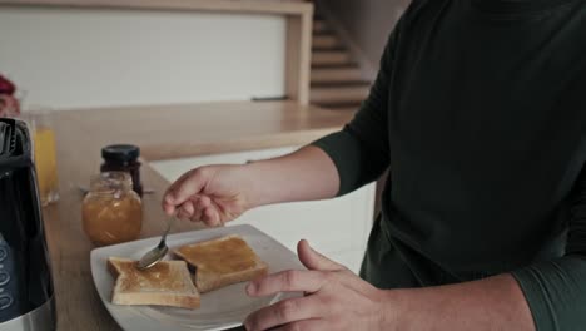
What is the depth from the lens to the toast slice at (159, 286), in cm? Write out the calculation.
Edges: (112, 290), (200, 294)
True span parallel to the image plane ≈ 10.5 cm
Span in the image = sqrt((200 - 112)^2 + (294 - 290)^2) = 88 px
Focal length ≈ 550 px
Distance from the camera = focal length * true span / span in the image = 550 * 10.5 / 88 = 65.6 cm
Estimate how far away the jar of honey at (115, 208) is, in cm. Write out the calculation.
Edges: (112, 171), (112, 244)
True span parallel to the image plane ≈ 11.4 cm
Span in the image = 244 - 171 = 73 px
Distance from the camera = focal length * true span / span in the image = 550 * 11.4 / 73 = 85.9 cm
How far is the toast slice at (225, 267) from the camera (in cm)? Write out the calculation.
Edges: (173, 251), (267, 271)
True span parallel to the image plane ≈ 13.2 cm
Span in the image = sqrt((267 - 173)^2 + (271 - 251)^2) = 96 px
Distance from the camera = focal length * true span / span in the image = 550 * 13.2 / 96 = 75.6 cm
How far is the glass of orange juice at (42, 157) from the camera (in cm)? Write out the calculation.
Edges: (33, 110), (56, 200)
True span parallel to the image plane ≈ 17.6 cm
Span in the image = sqrt((56 - 33)^2 + (200 - 110)^2) = 93 px
Distance from the camera = focal length * true span / span in the image = 550 * 17.6 / 93 = 104.1 cm
